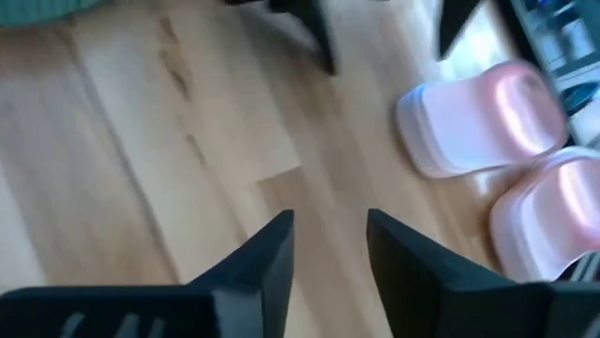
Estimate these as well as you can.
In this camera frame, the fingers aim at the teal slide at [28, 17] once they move up.
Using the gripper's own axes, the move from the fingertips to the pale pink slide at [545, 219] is 23.0 centimetres right, 9.5 centimetres down and 17.0 centimetres forward.
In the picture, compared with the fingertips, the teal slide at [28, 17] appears higher.
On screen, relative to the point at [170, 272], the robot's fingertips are higher.
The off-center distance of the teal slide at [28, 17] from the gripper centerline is 13.5 centimetres left.
